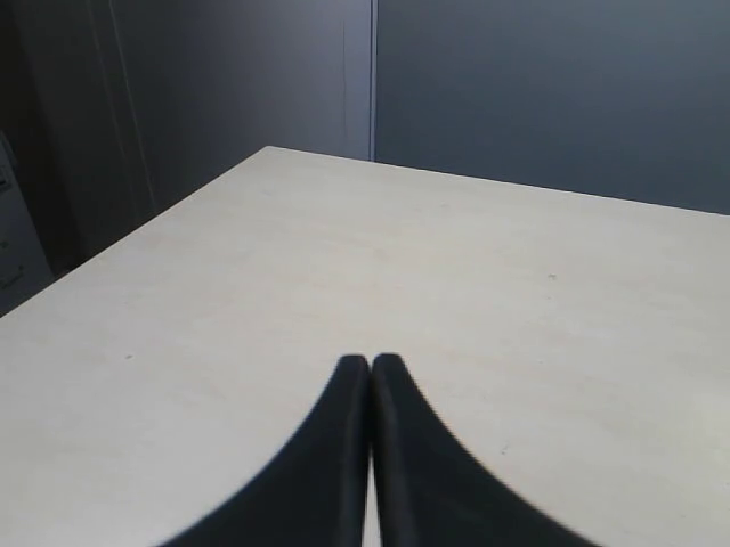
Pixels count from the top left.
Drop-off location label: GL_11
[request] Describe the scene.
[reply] A pale, mostly bare surface with a few small dark marks fills most of the view. Dark grey panels stand behind it and to the left. Two dark gripper fingers reach in from the bottom, close together.
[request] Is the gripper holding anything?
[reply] No, nothing is held in the gripper.
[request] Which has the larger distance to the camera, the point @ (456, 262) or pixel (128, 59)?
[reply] Pixel (128, 59).
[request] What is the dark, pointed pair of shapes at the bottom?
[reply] They are the gripper's fingers.
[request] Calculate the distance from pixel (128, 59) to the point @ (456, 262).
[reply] 112 cm.
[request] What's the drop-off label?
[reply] GL_11
